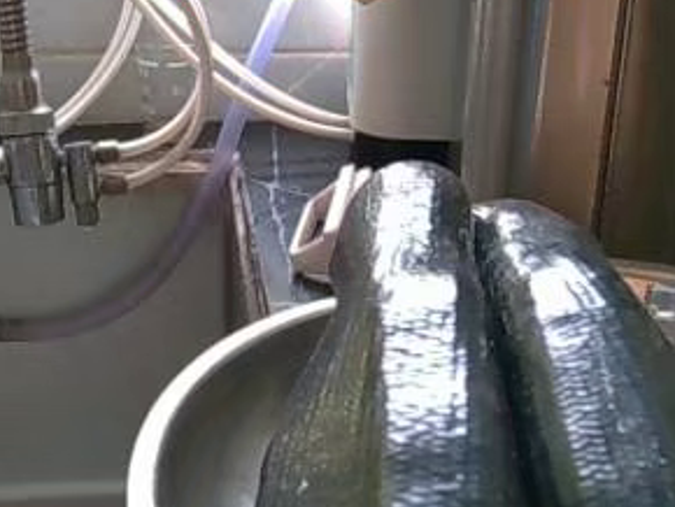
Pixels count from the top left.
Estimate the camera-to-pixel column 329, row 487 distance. It's 0.059m away.
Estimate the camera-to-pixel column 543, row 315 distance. It's 0.072m away.
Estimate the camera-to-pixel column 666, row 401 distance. It's 0.064m away.
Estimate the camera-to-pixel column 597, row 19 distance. It's 0.348m away.
